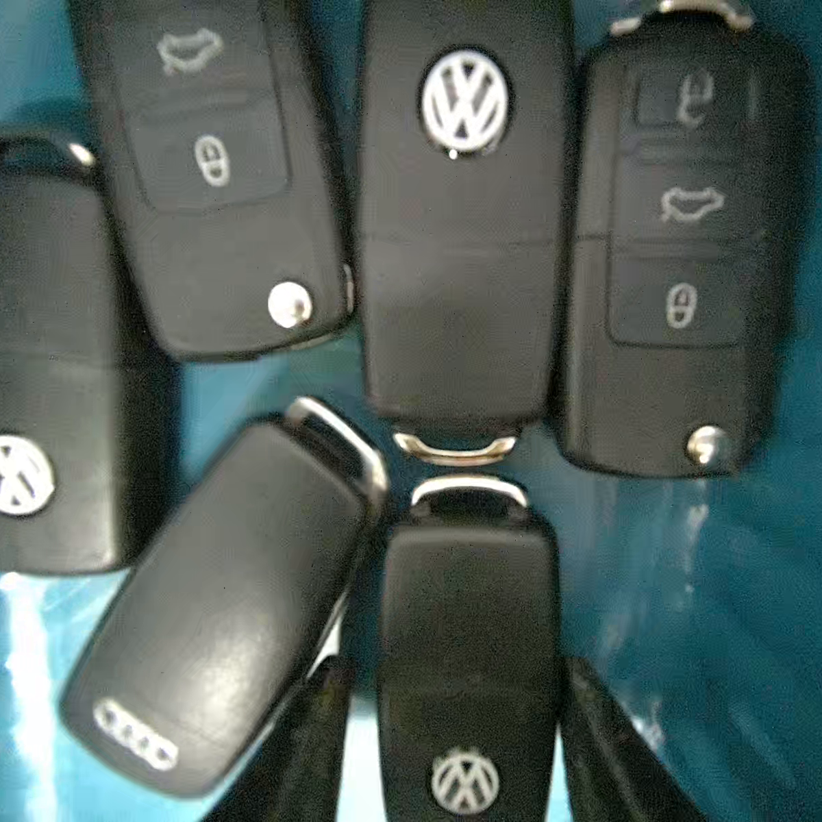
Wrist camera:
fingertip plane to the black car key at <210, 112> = 1.0 centimetres
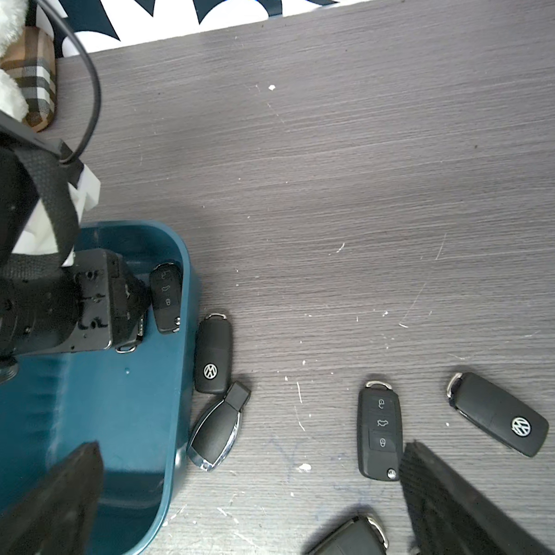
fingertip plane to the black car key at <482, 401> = 11.6 centimetres
